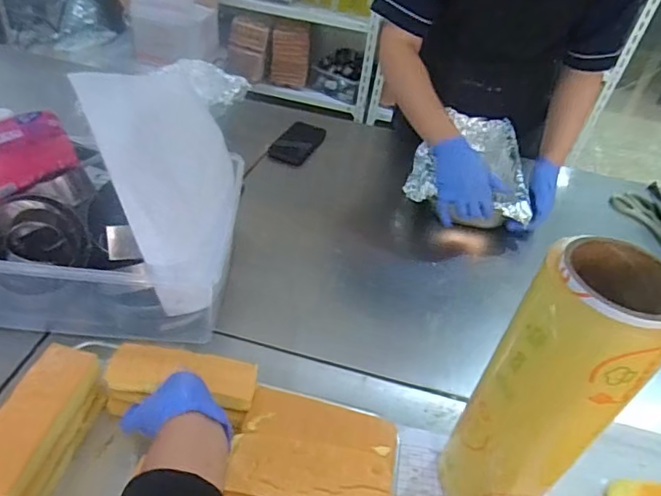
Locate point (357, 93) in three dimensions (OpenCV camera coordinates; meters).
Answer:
(0.121, -0.697, 2.379)

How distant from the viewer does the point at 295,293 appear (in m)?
0.74

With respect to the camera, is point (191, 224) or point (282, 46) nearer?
point (191, 224)

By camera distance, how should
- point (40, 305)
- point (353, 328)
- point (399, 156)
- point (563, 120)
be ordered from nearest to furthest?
point (40, 305)
point (353, 328)
point (563, 120)
point (399, 156)

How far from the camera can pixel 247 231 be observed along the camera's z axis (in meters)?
0.80

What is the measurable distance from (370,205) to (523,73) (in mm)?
371

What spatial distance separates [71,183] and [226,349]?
296 mm

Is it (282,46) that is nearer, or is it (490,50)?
(490,50)

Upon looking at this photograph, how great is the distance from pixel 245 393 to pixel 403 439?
184 mm

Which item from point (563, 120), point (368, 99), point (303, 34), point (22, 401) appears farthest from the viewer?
point (368, 99)

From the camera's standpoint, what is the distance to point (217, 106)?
1027 millimetres

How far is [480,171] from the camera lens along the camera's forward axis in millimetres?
825

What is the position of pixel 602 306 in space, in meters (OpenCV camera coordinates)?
(0.180, 0.039, 0.358)

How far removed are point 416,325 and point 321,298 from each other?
0.14m

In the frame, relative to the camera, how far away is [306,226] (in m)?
0.88

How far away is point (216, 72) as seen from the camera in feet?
3.62

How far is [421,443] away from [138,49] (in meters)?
1.99

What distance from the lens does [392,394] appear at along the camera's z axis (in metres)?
0.64

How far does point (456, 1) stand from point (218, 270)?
2.266 feet

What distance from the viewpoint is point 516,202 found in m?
0.86

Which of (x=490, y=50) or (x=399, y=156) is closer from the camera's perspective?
(x=490, y=50)

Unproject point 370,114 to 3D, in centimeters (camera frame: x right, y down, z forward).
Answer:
(18.0, -59.8, 237.0)

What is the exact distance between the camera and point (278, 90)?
2.30 meters
